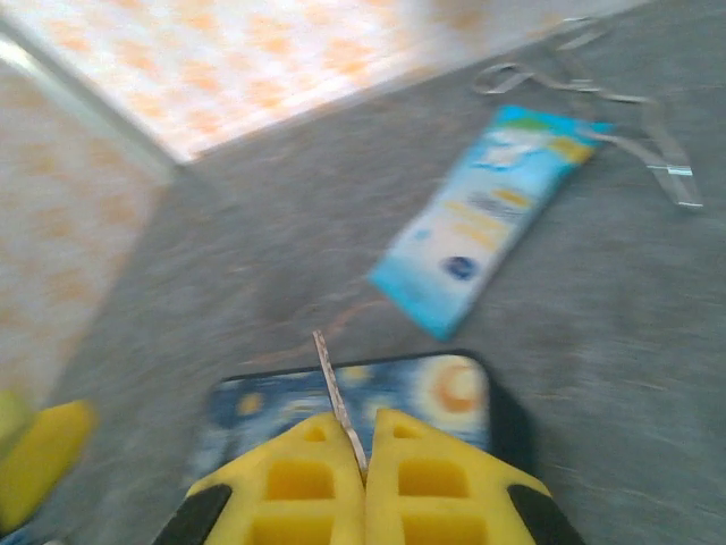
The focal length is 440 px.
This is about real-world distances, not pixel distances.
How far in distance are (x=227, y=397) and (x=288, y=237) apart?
21.8cm

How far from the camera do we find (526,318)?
0.859ft

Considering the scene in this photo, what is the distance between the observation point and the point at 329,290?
37.1 centimetres

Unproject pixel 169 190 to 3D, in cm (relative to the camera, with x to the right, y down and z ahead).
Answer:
(-31.9, -12.7, 71.2)

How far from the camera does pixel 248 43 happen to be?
0.529 m

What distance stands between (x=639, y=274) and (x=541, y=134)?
0.122 metres

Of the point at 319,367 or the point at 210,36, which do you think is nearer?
the point at 319,367

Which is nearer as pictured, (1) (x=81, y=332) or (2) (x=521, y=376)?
(2) (x=521, y=376)

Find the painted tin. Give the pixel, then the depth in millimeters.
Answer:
(454, 397), 181 millimeters

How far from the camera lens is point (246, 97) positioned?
60.6 centimetres

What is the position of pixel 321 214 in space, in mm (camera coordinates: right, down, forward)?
(-45, -54, 436)

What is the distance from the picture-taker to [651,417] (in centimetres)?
20.3

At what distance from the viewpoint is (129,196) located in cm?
74.2

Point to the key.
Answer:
[332, 380]

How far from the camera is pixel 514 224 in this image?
28.5cm

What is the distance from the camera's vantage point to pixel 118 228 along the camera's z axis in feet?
2.374

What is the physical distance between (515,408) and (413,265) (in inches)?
5.59

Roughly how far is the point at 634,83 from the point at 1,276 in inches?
29.77

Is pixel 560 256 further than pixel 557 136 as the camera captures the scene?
No
